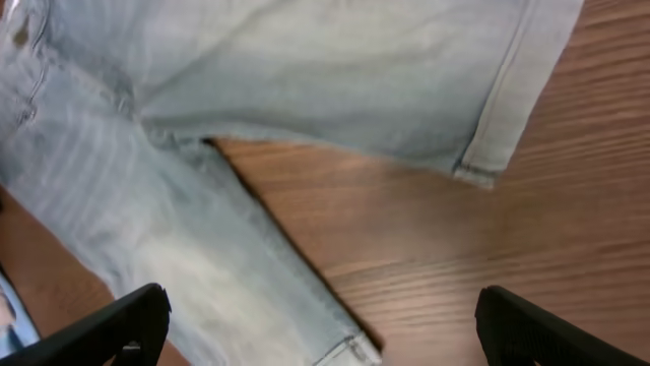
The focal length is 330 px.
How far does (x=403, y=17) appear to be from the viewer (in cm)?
25.7

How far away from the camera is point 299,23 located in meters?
0.281

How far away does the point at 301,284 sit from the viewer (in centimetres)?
33.8

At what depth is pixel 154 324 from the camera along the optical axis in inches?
3.48

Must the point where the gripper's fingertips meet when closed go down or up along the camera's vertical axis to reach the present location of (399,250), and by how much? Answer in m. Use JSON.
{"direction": "down", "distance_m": 0.028}

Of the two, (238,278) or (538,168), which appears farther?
(238,278)

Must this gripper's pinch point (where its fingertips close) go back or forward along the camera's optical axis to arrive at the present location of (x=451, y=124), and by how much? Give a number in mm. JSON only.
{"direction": "forward", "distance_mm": 169}

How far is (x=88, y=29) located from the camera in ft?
1.132

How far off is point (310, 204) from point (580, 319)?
0.811ft

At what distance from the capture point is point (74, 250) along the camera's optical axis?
1.407 feet

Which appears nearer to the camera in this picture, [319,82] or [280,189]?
[319,82]

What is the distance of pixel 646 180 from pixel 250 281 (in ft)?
1.153

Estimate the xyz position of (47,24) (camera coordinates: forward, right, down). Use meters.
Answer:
(0.359, -0.302, -0.172)

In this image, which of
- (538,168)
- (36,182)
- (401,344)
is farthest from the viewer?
(36,182)

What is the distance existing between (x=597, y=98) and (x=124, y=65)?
423mm

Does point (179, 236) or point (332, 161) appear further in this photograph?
point (179, 236)

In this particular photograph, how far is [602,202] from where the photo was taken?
246 mm

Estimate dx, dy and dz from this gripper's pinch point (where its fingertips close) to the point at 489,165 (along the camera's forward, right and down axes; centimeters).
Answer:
(16.8, 13.4, -4.8)

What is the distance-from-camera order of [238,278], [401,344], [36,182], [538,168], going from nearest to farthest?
[538,168], [401,344], [238,278], [36,182]

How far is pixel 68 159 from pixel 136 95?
138 mm

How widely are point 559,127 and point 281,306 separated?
301 mm

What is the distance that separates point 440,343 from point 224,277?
232mm

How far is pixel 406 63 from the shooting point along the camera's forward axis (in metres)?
0.264

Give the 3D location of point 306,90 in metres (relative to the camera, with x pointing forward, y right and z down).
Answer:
(0.293, -0.014, -0.080)

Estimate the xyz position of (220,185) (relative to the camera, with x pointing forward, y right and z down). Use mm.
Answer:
(340, -104, 4)

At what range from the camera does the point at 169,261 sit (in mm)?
385

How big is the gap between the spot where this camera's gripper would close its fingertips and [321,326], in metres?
0.273
